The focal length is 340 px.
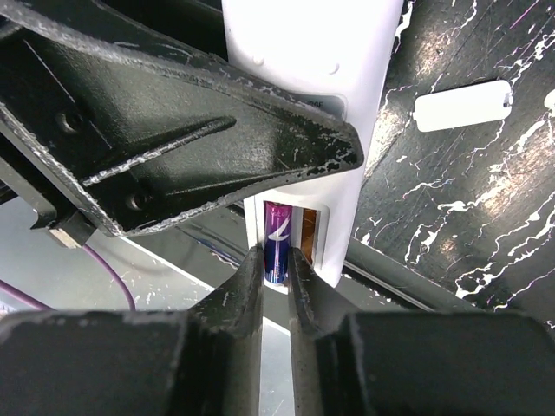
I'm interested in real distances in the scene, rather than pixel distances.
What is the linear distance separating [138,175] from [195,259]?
1.011 ft

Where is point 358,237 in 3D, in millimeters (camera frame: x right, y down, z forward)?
(75, 25, 328)

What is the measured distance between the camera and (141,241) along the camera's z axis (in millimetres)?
420

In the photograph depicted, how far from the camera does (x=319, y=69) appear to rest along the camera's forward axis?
83mm

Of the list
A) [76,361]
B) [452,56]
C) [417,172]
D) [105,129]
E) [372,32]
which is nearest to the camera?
[76,361]

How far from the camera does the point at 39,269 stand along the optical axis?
1.740ft

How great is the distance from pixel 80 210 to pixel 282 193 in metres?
0.065

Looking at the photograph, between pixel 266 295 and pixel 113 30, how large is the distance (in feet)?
1.158

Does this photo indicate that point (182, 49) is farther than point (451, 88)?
No

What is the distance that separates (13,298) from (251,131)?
71.8 cm

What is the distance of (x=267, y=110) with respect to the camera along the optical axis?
86mm

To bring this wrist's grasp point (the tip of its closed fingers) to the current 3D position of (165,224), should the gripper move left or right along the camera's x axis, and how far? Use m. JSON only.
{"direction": "left", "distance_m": 0.036}

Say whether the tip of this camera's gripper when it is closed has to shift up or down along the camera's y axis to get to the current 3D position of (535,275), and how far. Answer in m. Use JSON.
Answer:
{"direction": "down", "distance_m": 0.036}

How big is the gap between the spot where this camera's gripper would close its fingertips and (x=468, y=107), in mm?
189

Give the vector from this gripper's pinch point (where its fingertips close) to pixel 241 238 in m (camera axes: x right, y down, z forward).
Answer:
(-0.041, 0.010, 0.223)

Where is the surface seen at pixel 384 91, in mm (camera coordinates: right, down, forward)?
(79, -91, 257)

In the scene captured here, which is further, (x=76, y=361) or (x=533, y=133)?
(x=533, y=133)

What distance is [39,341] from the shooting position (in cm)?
3.2

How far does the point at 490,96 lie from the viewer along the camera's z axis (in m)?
0.232

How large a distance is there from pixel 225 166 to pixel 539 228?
0.284 m

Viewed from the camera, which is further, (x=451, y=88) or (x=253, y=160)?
(x=451, y=88)

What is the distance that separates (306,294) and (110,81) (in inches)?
3.04

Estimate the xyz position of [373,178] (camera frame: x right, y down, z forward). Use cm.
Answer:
(8.0, -2.8, 29.4)

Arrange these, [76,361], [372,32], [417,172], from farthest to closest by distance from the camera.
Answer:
1. [417,172]
2. [372,32]
3. [76,361]

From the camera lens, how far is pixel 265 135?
92 mm

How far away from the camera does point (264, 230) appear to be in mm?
136

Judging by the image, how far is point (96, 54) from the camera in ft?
0.250
